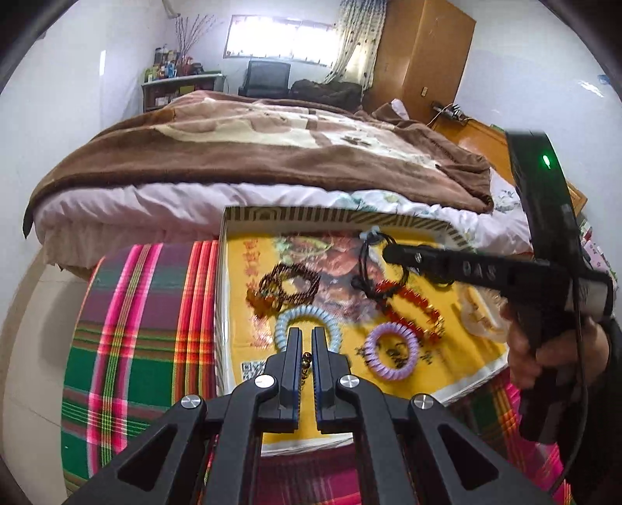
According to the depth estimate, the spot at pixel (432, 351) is 20 centimeters from the camera.
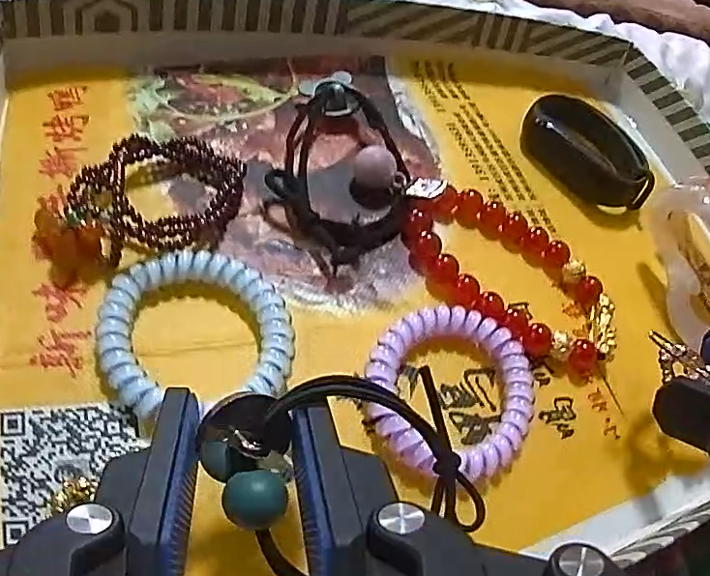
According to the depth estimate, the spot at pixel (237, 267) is 17 centimeters from the camera.
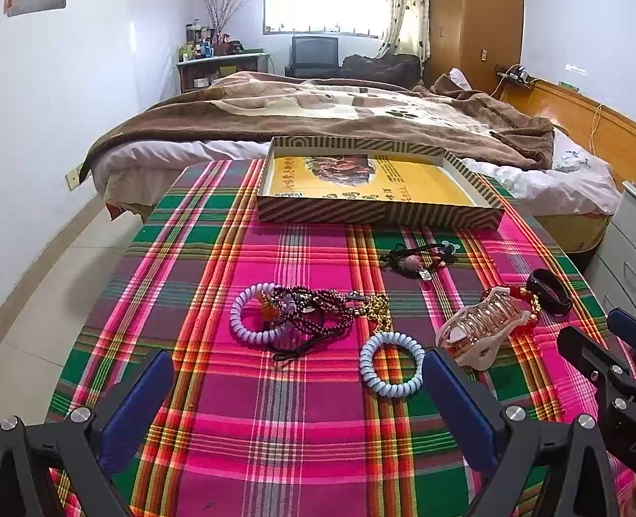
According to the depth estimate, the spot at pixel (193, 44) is 199 centimeters from the camera.
